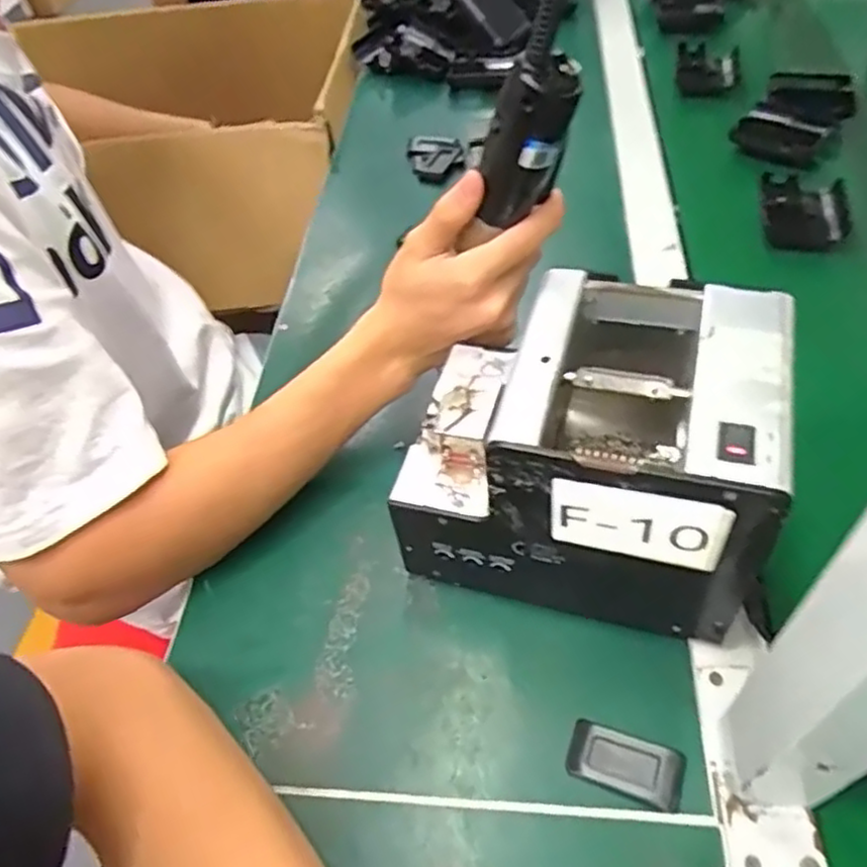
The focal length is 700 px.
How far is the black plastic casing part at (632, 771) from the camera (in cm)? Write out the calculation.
Edges: (569, 745), (682, 784)
True span ≈ 5.9 cm
Span in the image = √((682 − 569)² + (784 − 745)²) = 120 px
Depth = focal length × true span ÷ span in the image = 700 × 5.9 ÷ 120 = 34.4 cm
